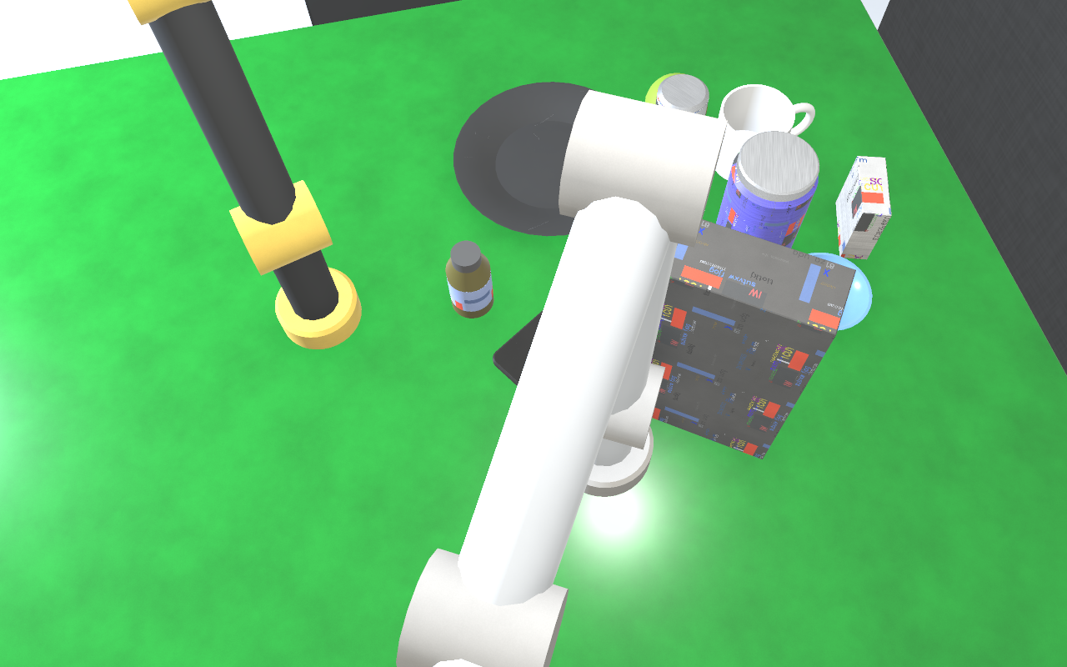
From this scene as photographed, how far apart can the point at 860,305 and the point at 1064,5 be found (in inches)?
17.07

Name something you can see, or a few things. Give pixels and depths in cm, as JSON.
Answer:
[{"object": "jar", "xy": [770, 187], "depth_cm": 87.4}]

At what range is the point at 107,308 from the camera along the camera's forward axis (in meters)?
0.98

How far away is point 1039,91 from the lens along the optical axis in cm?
109.8

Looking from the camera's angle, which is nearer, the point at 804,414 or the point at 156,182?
the point at 804,414

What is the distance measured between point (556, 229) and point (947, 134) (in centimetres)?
66.7

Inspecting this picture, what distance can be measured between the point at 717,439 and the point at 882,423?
167 mm

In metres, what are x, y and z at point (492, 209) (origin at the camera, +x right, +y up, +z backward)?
(-0.046, 0.138, -1.014)

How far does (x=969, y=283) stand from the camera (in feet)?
3.20

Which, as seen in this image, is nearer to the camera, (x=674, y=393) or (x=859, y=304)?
(x=674, y=393)

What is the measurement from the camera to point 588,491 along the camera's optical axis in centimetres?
86.3

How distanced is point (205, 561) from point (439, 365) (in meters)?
0.29

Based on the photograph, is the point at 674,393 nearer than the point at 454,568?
No

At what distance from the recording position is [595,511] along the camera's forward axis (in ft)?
2.85

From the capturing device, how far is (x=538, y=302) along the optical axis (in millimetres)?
975

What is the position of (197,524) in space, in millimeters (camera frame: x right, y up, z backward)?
(-321, -182, -869)

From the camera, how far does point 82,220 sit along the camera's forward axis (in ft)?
3.40

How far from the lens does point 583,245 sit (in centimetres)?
49.4
